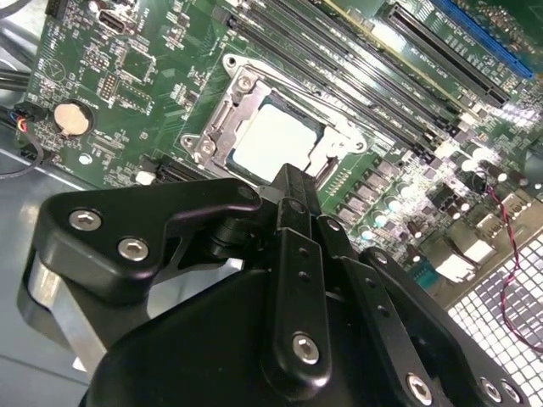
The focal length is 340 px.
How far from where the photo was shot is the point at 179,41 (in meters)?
0.189

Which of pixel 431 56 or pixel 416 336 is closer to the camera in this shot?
pixel 416 336

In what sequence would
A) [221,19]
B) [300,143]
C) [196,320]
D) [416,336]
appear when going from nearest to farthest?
[196,320] < [416,336] < [221,19] < [300,143]

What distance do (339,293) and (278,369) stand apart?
1.67 inches

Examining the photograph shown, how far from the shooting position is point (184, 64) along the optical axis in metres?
0.195

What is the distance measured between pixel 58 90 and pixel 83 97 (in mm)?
15

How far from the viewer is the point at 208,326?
6.8cm

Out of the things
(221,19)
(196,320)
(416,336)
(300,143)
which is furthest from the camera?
(300,143)

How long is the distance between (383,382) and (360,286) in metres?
0.028

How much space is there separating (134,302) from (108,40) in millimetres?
173

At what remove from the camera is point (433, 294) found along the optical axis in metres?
0.256

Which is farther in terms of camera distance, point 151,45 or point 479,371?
point 151,45

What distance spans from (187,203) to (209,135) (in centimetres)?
12.4

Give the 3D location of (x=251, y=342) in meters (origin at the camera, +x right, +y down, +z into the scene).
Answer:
(-0.004, 0.030, 0.070)

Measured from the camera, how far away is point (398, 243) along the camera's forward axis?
25.8 centimetres

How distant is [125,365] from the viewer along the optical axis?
55 mm

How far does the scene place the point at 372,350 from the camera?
0.075m

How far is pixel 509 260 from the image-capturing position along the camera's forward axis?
0.715 ft

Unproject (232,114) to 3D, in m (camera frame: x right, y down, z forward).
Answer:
(-0.023, -0.052, 0.203)

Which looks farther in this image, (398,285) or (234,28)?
(234,28)

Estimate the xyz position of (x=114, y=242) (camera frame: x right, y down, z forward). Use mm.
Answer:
(-33, 9, 72)

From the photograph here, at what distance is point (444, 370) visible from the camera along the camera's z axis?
90 mm
